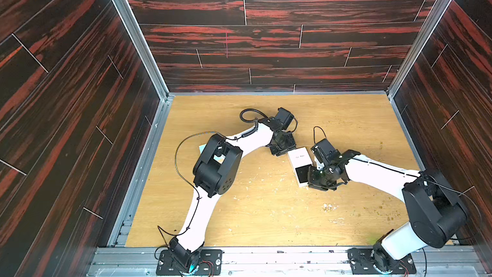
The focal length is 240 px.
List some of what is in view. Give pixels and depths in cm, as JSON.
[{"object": "aluminium front rail", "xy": [290, 268], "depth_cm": 74.9}]
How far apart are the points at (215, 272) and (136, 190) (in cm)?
45.3
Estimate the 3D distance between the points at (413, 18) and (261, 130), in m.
0.774
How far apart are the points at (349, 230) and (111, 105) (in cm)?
95.1
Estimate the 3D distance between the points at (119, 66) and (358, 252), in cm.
106.5
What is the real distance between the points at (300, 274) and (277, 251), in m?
0.094
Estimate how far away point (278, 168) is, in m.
0.966
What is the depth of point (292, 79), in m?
1.179
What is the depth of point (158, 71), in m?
1.142
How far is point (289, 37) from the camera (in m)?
0.991
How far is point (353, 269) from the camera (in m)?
0.740
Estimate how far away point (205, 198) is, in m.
0.592
